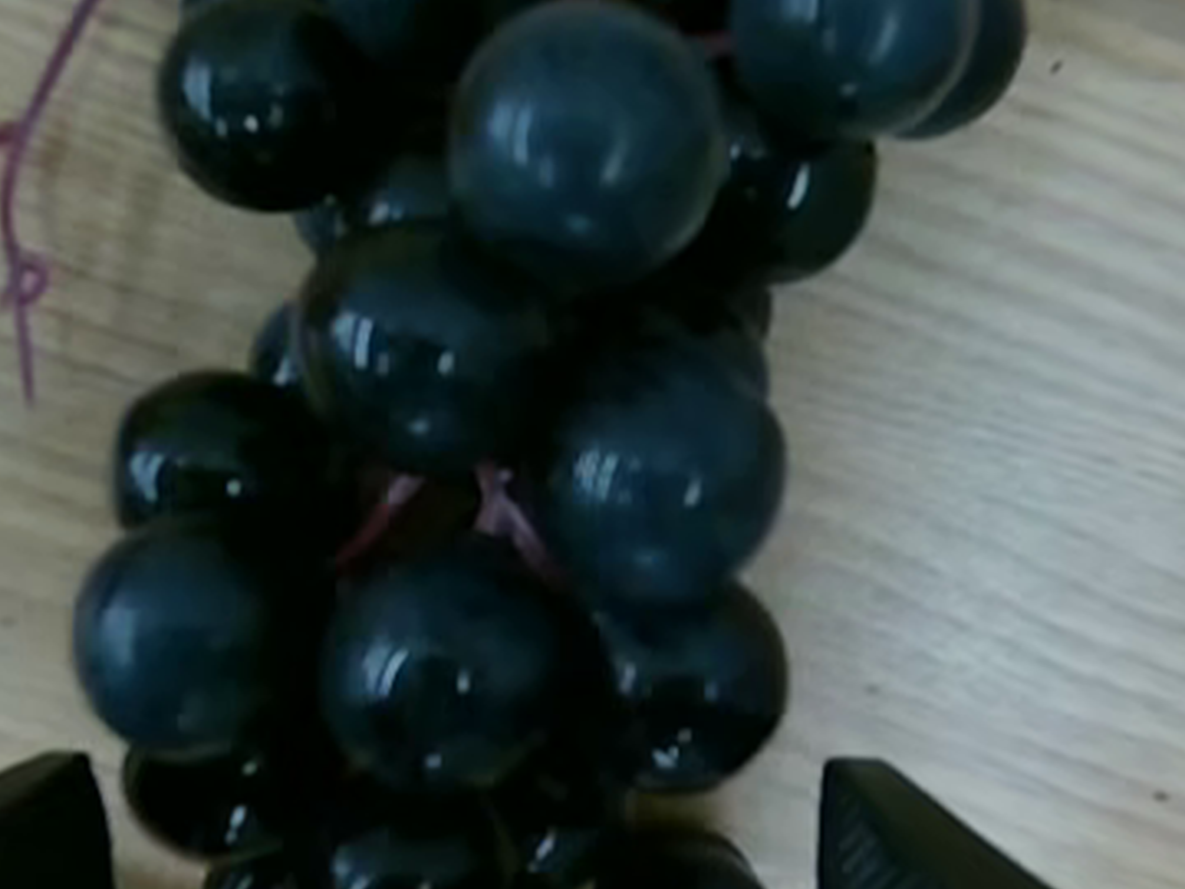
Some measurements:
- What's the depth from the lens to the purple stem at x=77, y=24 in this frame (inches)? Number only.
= 5.7
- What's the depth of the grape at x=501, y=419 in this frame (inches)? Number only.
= 4.0
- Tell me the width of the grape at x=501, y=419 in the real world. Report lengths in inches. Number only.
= 0.8
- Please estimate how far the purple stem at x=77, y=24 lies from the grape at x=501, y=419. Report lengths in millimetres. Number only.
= 82
